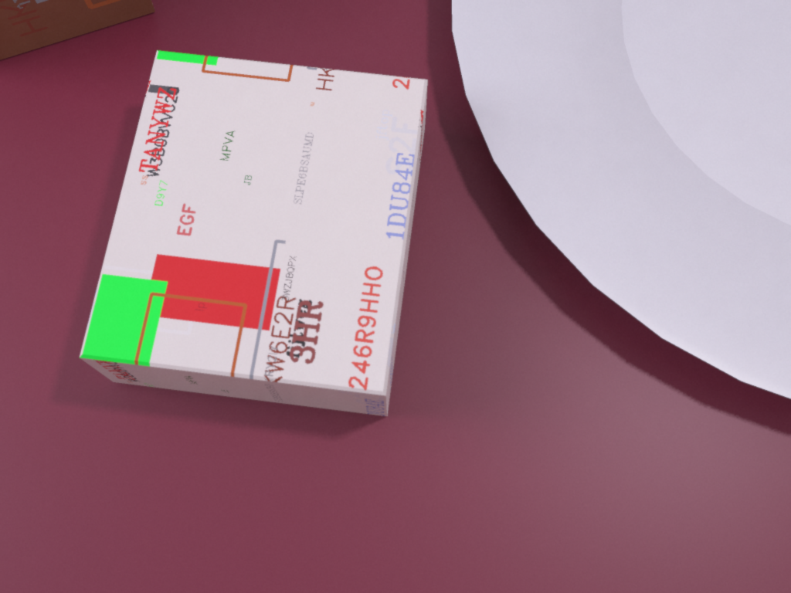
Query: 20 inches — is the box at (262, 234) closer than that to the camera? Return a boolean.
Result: true
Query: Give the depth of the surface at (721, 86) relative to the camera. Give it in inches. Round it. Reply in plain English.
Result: Close to 10 inches.
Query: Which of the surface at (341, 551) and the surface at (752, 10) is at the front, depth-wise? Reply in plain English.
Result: That would be the surface at (341, 551).
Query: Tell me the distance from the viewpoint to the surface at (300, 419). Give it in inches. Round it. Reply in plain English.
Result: The camera is 9 inches from the surface at (300, 419).
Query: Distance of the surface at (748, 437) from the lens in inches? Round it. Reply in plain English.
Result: 9 inches or so.
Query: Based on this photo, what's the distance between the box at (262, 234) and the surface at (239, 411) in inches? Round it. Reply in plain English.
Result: About 2 inches.
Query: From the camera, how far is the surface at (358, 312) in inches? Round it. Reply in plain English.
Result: The camera is 8 inches from the surface at (358, 312).
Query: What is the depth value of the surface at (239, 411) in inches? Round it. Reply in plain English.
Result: Maybe 9 inches.
